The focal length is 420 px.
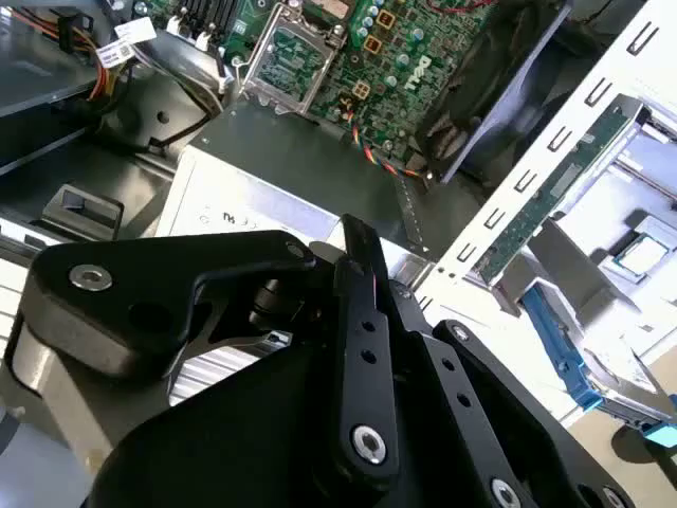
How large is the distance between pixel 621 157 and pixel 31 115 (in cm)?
41.5

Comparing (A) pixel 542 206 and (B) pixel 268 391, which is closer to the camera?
(B) pixel 268 391

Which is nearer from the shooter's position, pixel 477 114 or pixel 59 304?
pixel 59 304

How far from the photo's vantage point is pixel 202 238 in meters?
0.096

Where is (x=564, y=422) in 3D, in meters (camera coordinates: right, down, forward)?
(0.300, 0.224, 0.547)

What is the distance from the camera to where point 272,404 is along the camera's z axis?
71mm

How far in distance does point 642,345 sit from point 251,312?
534 millimetres

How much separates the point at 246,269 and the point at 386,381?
0.040 meters

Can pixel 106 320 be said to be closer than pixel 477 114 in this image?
Yes

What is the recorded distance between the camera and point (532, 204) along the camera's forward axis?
0.317m

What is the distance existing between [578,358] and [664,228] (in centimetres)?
17.0

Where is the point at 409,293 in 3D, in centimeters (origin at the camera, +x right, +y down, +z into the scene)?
(2.2, 1.2, 12.8)

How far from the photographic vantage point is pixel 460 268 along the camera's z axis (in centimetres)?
21.7

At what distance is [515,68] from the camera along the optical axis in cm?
18.6

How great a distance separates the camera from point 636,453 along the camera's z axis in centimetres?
191.5

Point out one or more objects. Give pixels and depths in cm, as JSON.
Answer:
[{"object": "narrow green board", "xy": [550, 196], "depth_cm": 30.3}]

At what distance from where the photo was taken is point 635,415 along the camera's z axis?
305 millimetres

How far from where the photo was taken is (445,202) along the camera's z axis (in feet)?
0.884
